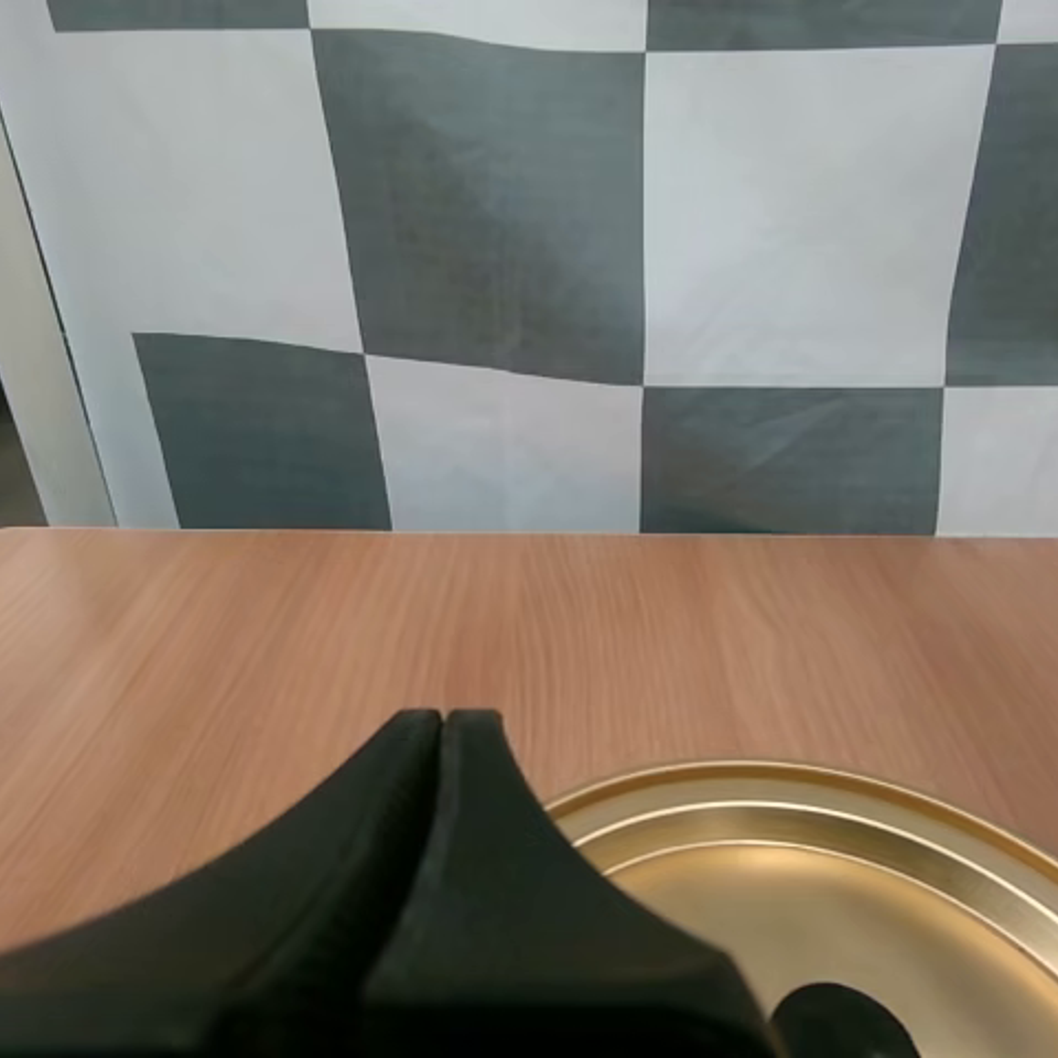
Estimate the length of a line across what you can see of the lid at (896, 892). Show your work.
Real size ≈ 4.6 cm
Opposite edges: (872, 997), (920, 795)
Size in pixels = √((920 - 872)² + (997 - 795)²) = 208 px
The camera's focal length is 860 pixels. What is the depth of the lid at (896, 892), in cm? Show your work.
Distance = focal length · real size / size in pixels = 860 · 4.6 / 208 = 19.0 cm
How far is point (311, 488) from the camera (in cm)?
52.5
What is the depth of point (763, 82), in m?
0.395
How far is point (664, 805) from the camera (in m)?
0.209
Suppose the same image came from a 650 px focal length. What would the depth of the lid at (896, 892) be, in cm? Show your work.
Distance = focal length · real size / size in pixels = 650 · 4.6 / 208 = 14.4 cm
